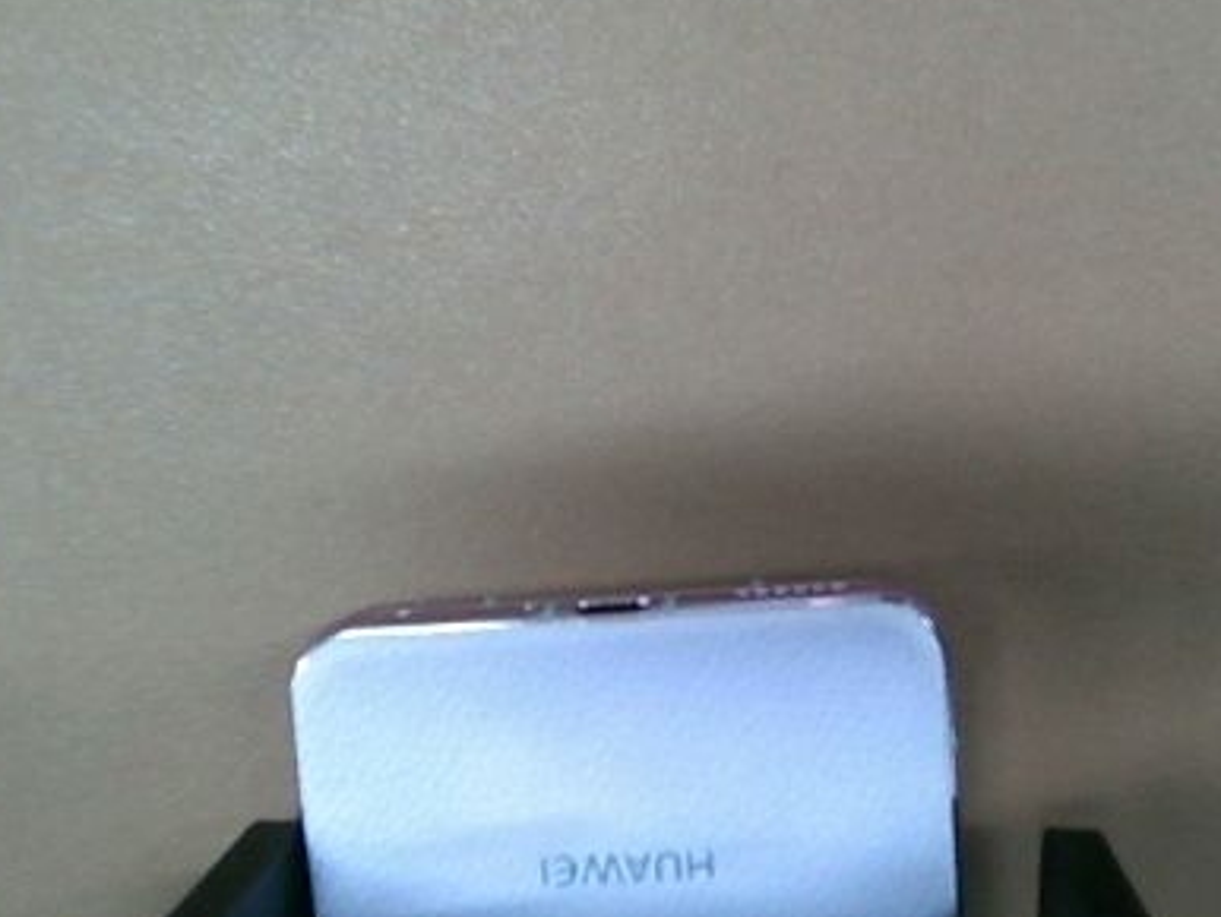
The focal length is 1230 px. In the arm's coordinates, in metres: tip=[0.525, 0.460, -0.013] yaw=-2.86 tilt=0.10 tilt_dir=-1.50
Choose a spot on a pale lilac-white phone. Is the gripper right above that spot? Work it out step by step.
Pale lilac-white phone: pixel (631, 852)
Where the gripper would land: (693, 858)
Gap right in the image ~ -0.006 m
Gap up in the image ~ 0.013 m
Image right, in the arm's axes = (cos(yaw), sin(yaw)) = (cos(-2.86), sin(-2.86)) = (-0.961, -0.278)
Image up, in the arm's axes = (-sin(yaw), cos(yaw)) = (0.278, -0.961)
Move = gap right * image right + gap up * image up = -0.006 * (-0.961, -0.278) + 0.013 * (0.278, -0.961) = (0.009, -0.011) m
Target = tip + move = (0.525, 0.460) + (0.009, -0.011) = (0.534, 0.449) m
Length of the move = sqrt(0.009**2 + (-0.011)**2) = 0.014 m
Lined up (within 0.02 m)? 0.014 < 0.02, so yes
